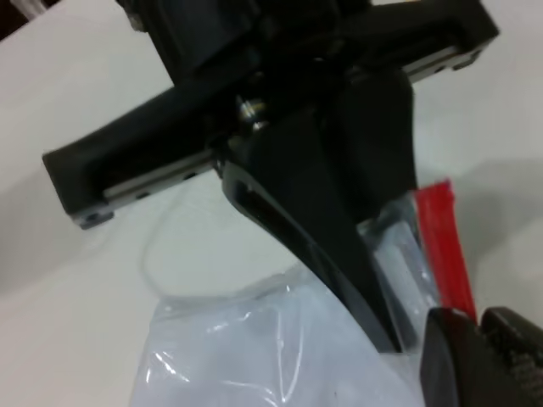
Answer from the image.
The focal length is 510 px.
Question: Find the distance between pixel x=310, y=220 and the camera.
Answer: roughly 0.13 meters

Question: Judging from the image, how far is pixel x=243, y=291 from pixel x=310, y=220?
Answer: roughly 0.14 meters

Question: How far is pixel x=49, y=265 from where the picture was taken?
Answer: roughly 0.34 meters

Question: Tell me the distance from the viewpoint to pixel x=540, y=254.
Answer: roughly 0.22 meters

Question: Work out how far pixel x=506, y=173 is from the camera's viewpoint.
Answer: roughly 0.24 meters

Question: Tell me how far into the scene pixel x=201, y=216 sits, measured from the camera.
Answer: roughly 0.31 meters

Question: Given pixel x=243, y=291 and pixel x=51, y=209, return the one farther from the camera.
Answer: pixel x=51, y=209

